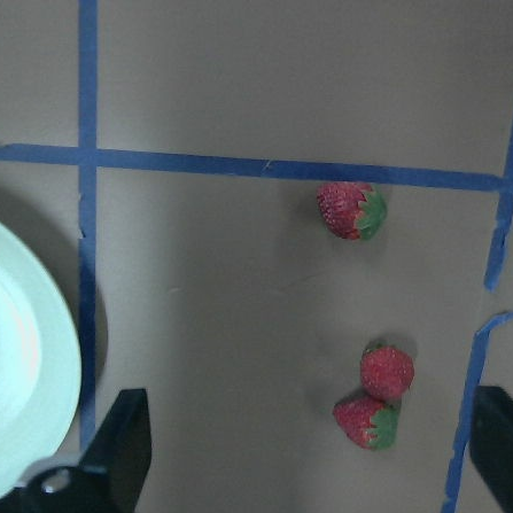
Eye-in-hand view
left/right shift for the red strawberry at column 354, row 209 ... Right 0.029 m.
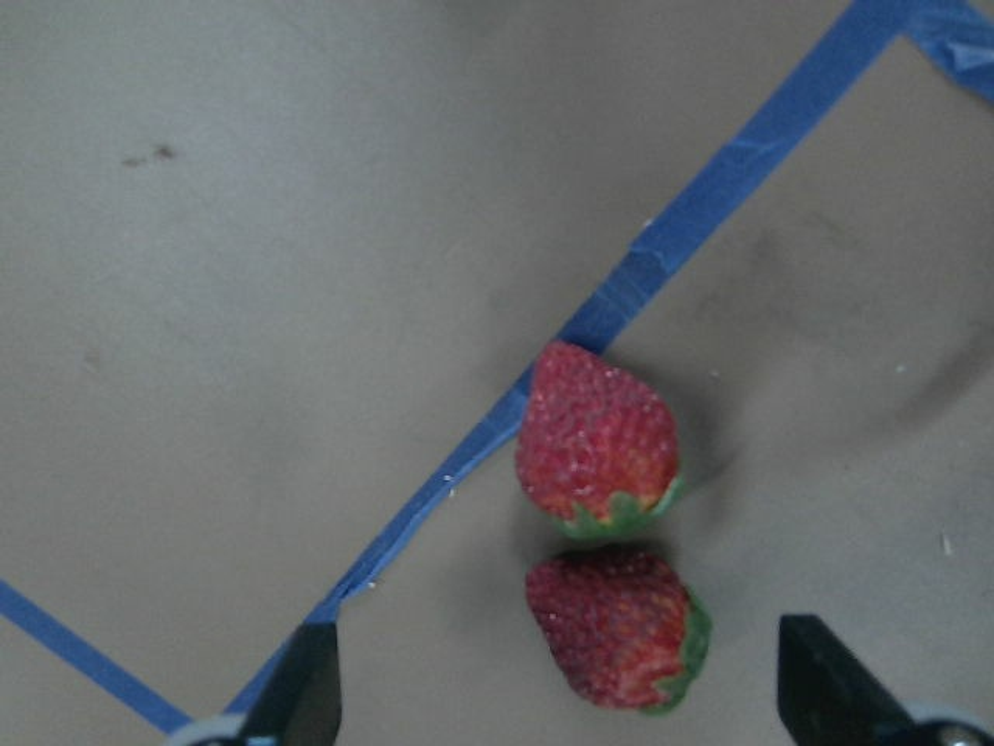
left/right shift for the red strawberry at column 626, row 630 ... Right 0.013 m.
